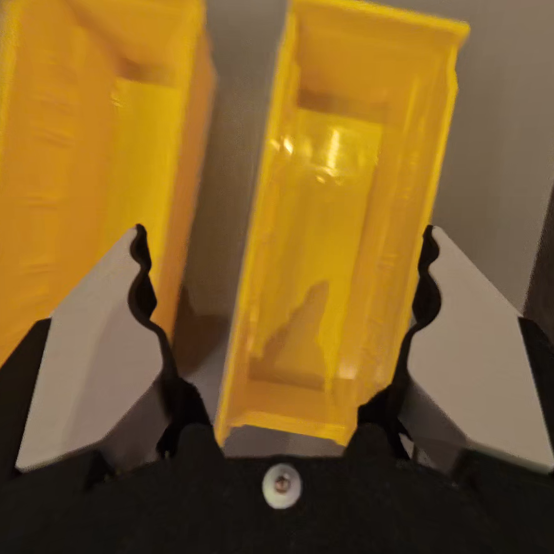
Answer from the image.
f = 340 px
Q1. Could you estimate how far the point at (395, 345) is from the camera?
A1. 8.4 inches

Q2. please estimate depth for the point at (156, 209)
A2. 11.7 inches

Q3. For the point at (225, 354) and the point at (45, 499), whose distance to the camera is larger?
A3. the point at (225, 354)

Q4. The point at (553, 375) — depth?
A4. 2.7 inches

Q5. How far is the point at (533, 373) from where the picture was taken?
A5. 2.8 inches

